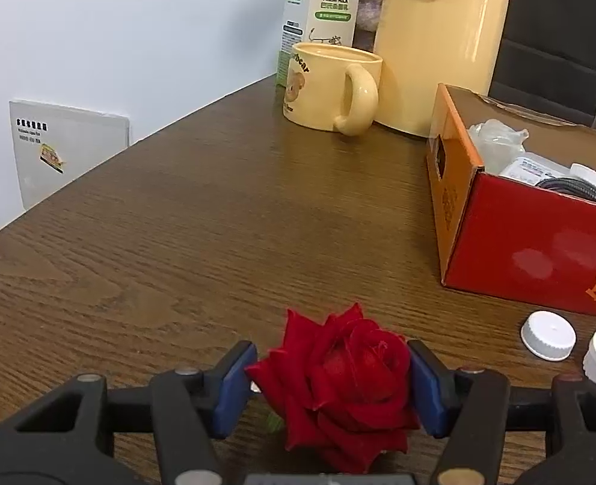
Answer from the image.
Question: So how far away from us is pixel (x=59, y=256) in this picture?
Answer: 22.7 cm.

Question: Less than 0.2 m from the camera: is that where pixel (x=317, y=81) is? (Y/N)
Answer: N.

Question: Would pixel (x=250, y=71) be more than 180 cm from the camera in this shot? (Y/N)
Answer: N.

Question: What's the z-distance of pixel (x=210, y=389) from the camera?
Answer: 10.5 cm.

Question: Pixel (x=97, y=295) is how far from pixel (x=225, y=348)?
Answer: 7.2 cm.

